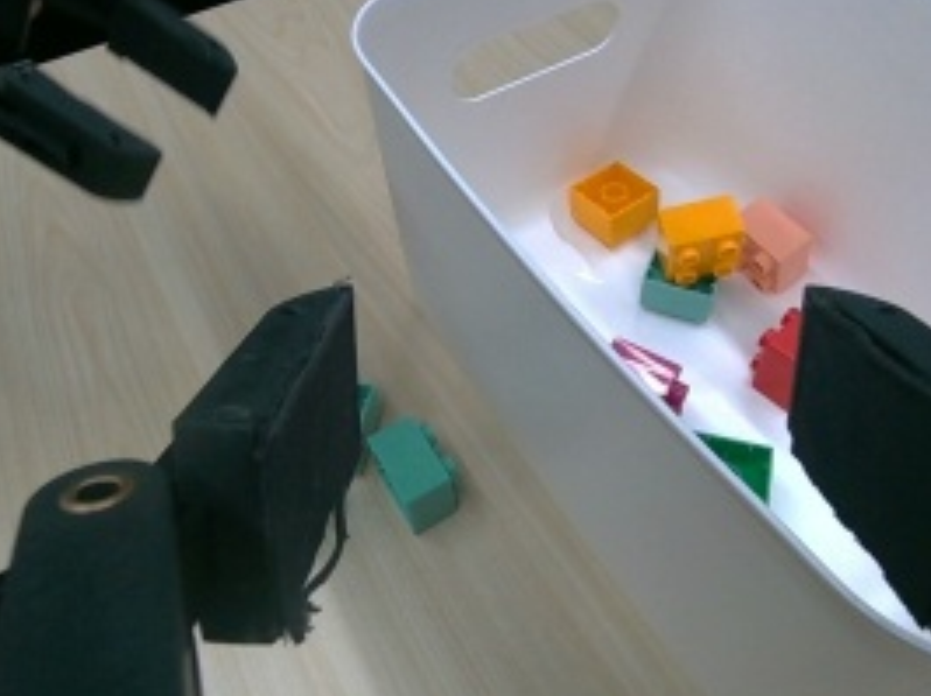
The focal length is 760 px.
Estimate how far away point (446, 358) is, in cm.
34.1
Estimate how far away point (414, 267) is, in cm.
31.6
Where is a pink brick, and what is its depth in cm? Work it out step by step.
Position in the image: (778, 246)
Opposite edges: (778, 204), (778, 292)
Size in the image = 292 - 204 = 88 px
True size ≈ 4.0 cm
Distance from the camera = focal length × true size / size in the image = 760 × 4.0 / 88 = 34.5 cm
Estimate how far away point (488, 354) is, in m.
0.273
